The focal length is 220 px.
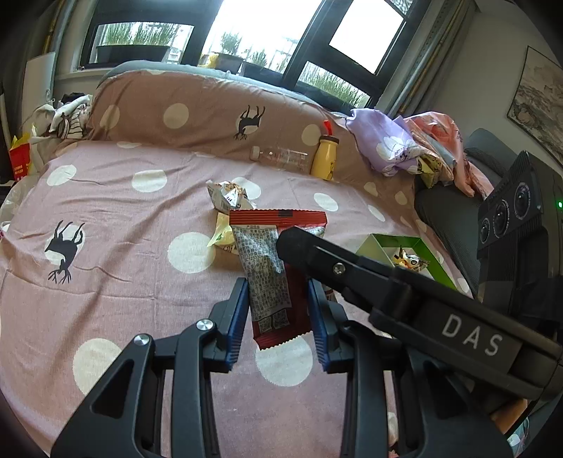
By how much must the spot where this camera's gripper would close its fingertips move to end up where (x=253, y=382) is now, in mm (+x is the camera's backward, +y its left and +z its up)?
(-51, 29, -121)

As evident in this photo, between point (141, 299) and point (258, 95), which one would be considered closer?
point (141, 299)

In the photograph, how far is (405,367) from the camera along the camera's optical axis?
56mm

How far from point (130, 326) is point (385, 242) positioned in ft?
1.427

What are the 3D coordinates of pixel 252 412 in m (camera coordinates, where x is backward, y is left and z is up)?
(-0.154, 0.029, -0.178)

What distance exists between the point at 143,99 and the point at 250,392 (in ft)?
2.081

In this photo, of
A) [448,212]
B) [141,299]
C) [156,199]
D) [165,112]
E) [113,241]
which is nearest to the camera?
[141,299]

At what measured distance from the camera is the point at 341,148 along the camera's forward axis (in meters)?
0.659

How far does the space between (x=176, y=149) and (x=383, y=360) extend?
55.1 centimetres

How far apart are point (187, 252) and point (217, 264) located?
0.046 metres

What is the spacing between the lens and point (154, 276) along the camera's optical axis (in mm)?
226

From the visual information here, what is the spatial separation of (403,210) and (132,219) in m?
0.905

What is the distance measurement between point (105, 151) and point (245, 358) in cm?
49.2

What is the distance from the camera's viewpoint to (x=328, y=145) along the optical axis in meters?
0.621

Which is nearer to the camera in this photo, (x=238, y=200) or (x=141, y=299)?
(x=141, y=299)

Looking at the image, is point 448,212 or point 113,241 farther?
point 448,212

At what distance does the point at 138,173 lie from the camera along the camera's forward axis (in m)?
0.333

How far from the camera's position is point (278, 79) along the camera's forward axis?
1.058m

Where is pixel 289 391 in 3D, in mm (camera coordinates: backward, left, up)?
(-183, -7, -171)

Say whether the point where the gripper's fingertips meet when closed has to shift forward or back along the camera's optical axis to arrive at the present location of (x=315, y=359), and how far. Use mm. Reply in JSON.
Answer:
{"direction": "forward", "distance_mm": 93}

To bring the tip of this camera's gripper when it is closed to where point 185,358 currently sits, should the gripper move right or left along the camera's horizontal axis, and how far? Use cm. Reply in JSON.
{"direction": "left", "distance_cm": 3.2}

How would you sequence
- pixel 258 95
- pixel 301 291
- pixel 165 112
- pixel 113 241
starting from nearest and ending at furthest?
1. pixel 301 291
2. pixel 113 241
3. pixel 165 112
4. pixel 258 95

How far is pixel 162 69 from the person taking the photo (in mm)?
390

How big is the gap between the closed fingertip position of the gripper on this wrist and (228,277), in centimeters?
16.1

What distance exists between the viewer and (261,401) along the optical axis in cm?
16.7

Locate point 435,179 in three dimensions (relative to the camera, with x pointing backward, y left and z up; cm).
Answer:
(-79.6, -70.6, 23.8)

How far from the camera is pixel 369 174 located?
73.8cm
